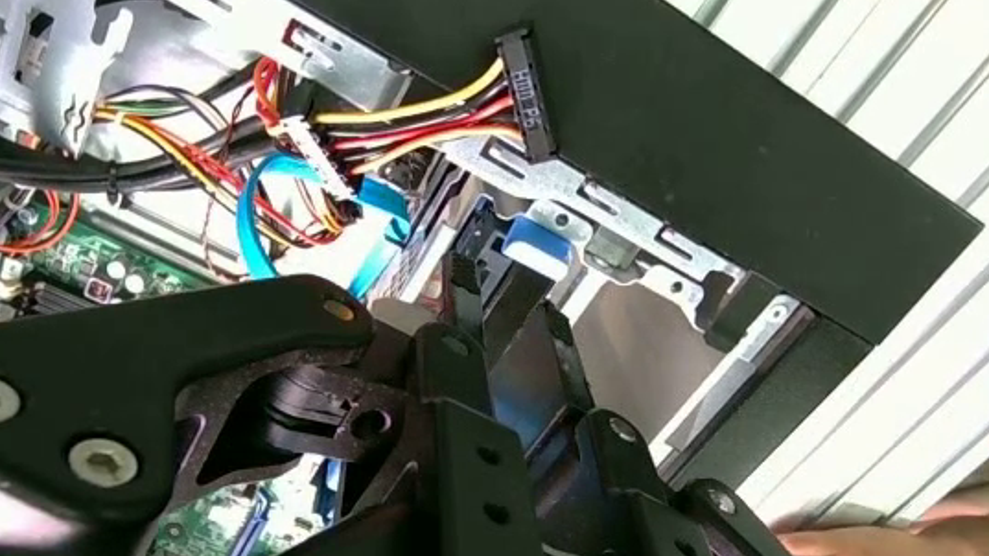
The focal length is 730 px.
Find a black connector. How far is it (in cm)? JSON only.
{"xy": [522, 89], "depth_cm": 13.5}
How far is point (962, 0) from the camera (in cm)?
30.2
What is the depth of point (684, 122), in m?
0.15
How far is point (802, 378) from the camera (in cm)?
18.5
